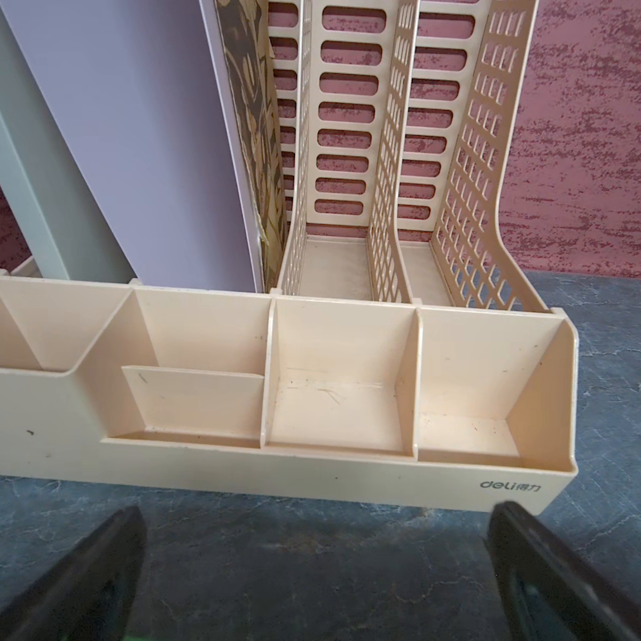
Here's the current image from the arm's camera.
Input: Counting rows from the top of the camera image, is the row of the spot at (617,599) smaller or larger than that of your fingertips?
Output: larger
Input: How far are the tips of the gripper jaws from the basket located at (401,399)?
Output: 132 mm
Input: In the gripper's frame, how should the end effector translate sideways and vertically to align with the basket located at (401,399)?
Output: 51 mm to the right and 51 mm down
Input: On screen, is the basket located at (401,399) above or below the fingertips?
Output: above
